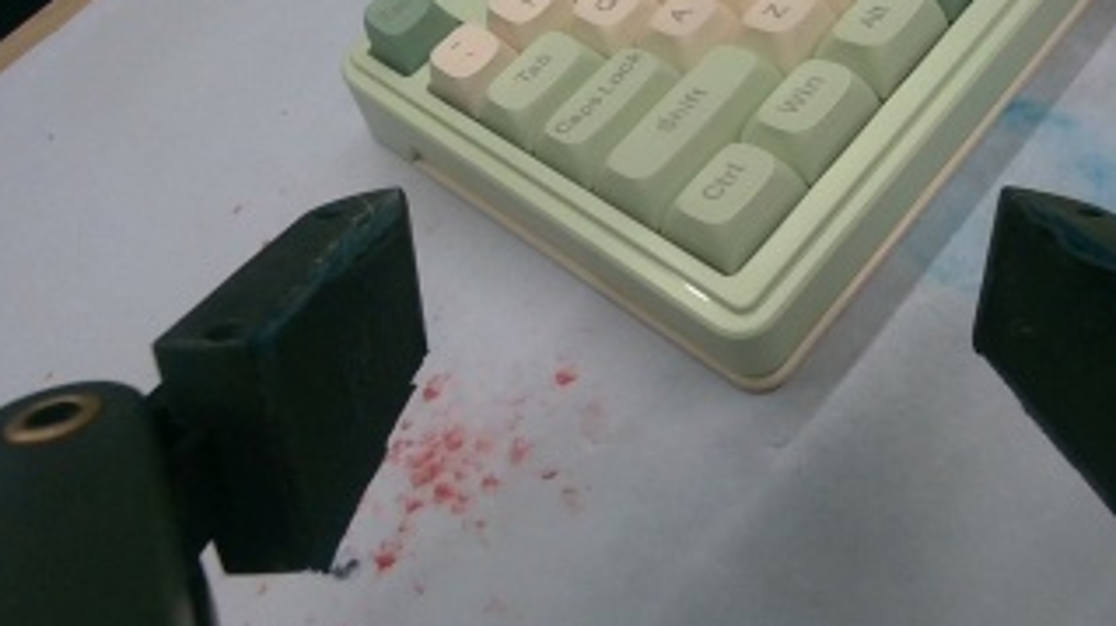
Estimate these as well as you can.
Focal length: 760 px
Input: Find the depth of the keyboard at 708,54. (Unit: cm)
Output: 15.4 cm
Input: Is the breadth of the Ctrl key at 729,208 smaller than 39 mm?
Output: yes
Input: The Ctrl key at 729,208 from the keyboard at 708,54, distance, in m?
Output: 0.040 m
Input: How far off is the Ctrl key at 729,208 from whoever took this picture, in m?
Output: 0.133 m
